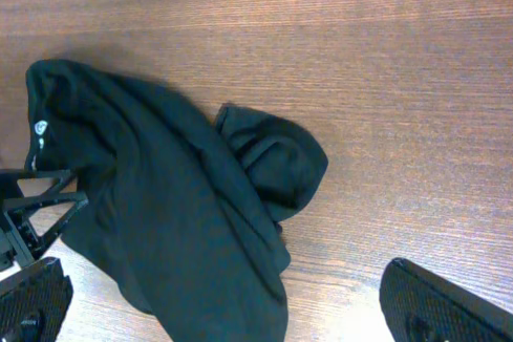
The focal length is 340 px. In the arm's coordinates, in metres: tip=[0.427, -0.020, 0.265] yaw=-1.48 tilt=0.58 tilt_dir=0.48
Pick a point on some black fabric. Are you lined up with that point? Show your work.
Black fabric: pixel (192, 184)
Where the gripper would land: (287, 212)
Error right in the image ≈ -0.097 m
Error up in the image ≈ 0.030 m
Image right, in the arm's axes = (cos(yaw), sin(yaw)) = (cos(-1.48), sin(-1.48)) = (0.091, -0.996)
Image up, in the arm's axes = (-sin(yaw), cos(yaw)) = (0.996, 0.091)
Move = error right · image right + error up · image up = -0.097 · (0.091, -0.996) + 0.030 · (0.996, 0.091) = (0.021, 0.099) m
New position = tip + move = (0.427, -0.020) + (0.021, 0.099) = (0.448, 0.079) m
Distance to move = √(0.021² + 0.099²) = 0.101 m
Lined up (within 0.02 m)? 0.101 ≥ 0.02, so no
